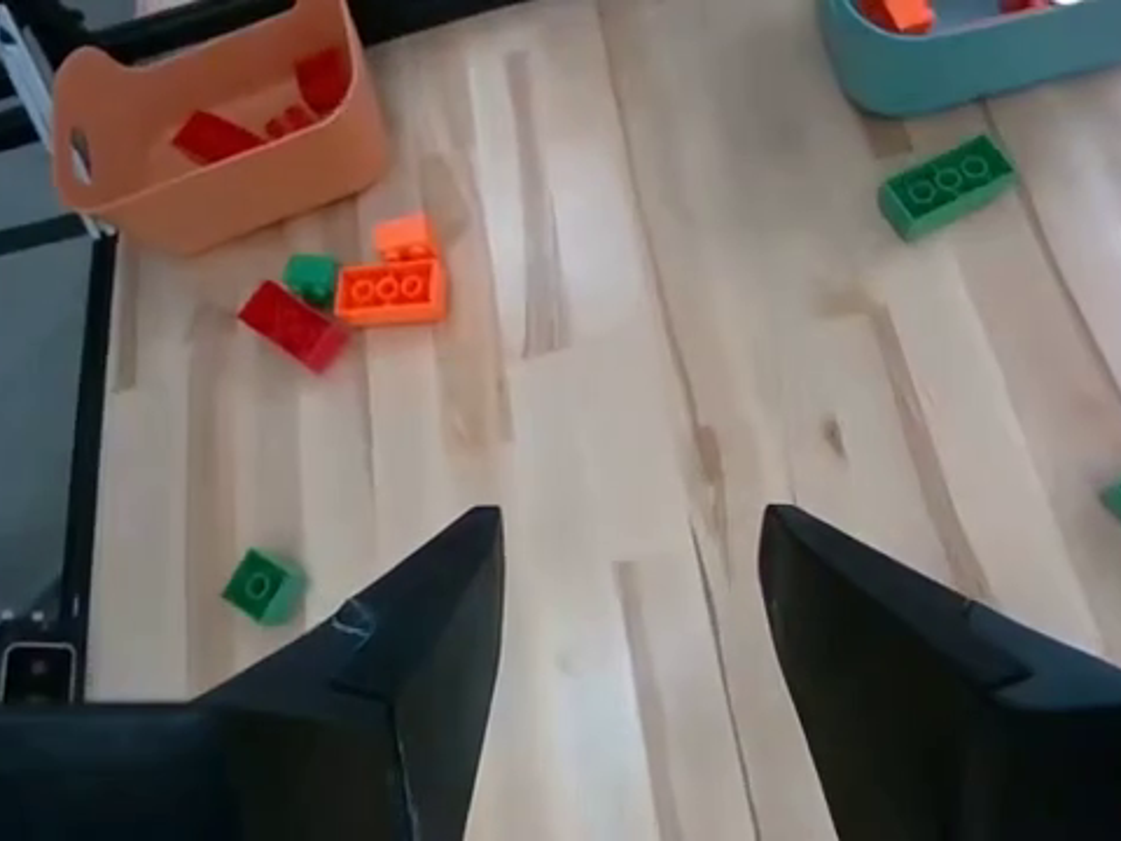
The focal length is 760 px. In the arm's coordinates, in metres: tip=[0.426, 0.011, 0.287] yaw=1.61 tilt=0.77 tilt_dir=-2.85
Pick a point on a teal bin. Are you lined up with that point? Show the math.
Teal bin: at (1003, 57)
Spot straight below the gripper: (734, 667)
Offset right in the picture ≈ 0.167 m
Offset up in the picture ≈ 0.310 m
Picture right, in the arm's axes = (cos(yaw), sin(yaw)) = (cos(1.61), sin(1.61)) = (-0.039, 0.999)
Picture up, in the arm's axes = (-sin(yaw), cos(yaw)) = (-0.999, -0.039)
Move = offset right · picture right + offset up · picture up = 0.167 · (-0.039, 0.999) + 0.310 · (-0.999, -0.039) = (-0.316, 0.155) m
New position = tip + move = (0.426, 0.011) + (-0.316, 0.155) = (0.110, 0.166) m
Length of the move = √((-0.316)² + 0.155²) = 0.352 m
Lined up (within 0.02 m)? 0.352 ≥ 0.02, so no
